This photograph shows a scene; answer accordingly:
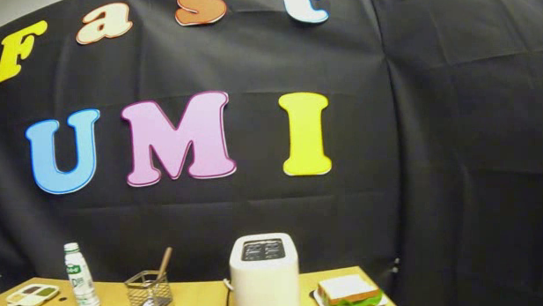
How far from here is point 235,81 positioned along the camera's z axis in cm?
96.9

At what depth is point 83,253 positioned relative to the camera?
0.802 m

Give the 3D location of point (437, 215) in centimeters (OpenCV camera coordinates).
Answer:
(58.5, 21.7, 84.7)

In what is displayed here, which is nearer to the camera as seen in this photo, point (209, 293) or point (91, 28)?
point (209, 293)

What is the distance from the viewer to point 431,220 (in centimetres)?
86.7

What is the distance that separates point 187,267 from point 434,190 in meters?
0.915

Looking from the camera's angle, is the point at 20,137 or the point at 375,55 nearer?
the point at 20,137

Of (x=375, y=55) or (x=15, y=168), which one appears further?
(x=375, y=55)

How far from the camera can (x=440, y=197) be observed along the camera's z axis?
0.847m

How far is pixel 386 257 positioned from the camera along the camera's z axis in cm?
96.8

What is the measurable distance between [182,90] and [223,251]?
0.648 metres

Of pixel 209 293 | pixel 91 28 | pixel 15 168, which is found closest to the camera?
pixel 209 293

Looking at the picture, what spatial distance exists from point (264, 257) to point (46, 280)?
864mm

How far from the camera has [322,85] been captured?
3.302ft

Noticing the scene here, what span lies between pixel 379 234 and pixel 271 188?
45.8cm

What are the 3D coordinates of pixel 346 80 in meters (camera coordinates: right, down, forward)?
(0.282, -0.316, 1.023)

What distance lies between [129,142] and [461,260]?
47.76 inches

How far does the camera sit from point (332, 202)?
959 mm

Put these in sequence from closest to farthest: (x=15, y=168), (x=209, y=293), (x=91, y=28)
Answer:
(x=209, y=293) < (x=15, y=168) < (x=91, y=28)

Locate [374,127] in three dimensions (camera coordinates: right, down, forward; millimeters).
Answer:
(383, -119, 1014)

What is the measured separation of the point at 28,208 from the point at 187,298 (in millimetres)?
709

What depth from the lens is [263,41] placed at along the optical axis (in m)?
1.005

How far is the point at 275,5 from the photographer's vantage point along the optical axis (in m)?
1.041
